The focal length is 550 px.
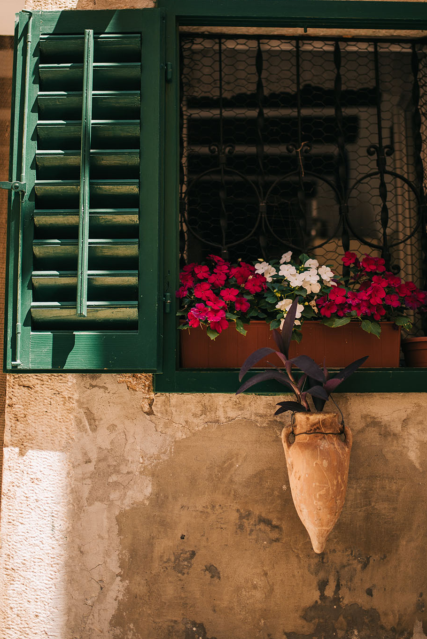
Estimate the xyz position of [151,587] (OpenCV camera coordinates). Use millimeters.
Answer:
(-243, 1054, 2171)

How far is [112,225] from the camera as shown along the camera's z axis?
7.01 ft

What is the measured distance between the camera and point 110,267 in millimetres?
2126

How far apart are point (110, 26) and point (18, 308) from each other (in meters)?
1.22

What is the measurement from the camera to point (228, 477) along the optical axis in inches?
88.3

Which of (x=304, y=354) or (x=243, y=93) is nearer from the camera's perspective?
(x=304, y=354)

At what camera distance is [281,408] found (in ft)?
6.74

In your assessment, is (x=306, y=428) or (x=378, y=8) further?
(x=378, y=8)

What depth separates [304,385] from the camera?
6.94ft

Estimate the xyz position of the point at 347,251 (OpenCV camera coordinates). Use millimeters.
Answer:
(599, -303, 2444)

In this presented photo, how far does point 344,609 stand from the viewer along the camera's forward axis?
2.19 metres

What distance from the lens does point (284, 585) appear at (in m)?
2.19

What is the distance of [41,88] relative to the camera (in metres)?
2.22

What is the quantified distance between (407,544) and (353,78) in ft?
8.65

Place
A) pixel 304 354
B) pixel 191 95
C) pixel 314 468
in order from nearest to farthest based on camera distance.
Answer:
pixel 314 468, pixel 304 354, pixel 191 95

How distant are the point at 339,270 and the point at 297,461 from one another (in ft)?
5.45

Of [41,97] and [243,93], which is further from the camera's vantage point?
[243,93]

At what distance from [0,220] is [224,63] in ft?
4.94

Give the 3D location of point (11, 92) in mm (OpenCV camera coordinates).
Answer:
(-1105, -1239, 2948)

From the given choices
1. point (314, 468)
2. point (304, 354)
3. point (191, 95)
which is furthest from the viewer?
point (191, 95)

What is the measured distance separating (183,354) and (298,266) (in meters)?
0.66

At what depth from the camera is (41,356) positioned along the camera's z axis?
2079mm

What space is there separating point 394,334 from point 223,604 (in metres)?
1.29
